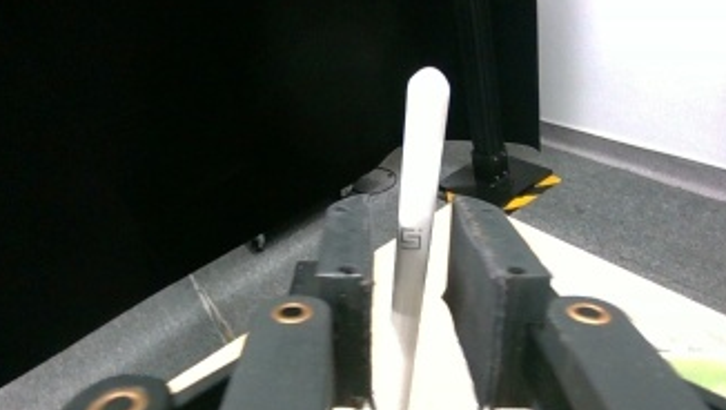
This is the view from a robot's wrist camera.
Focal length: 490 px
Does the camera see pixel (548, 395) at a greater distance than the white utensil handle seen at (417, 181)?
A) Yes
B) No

B) No

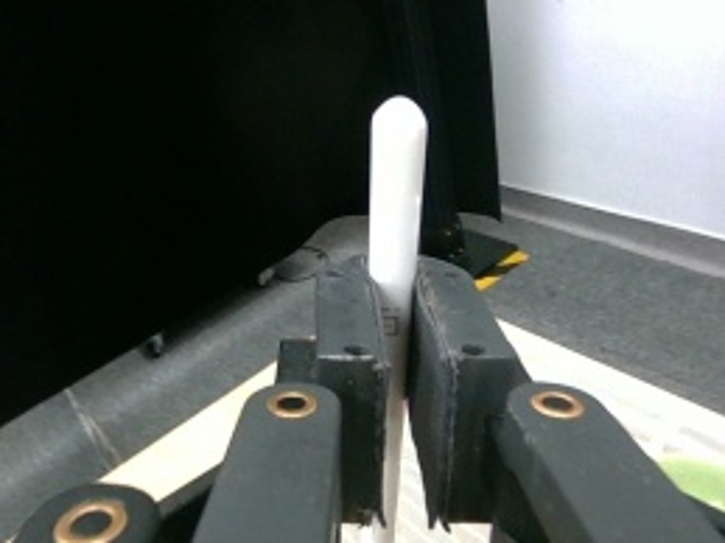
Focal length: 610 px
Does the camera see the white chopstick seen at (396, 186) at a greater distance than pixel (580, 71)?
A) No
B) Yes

A) No

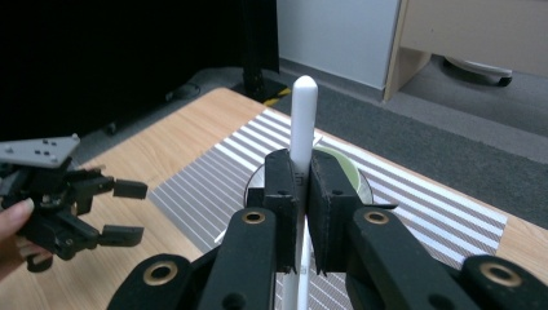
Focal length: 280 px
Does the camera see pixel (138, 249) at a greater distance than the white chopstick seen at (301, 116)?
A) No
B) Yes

B) Yes

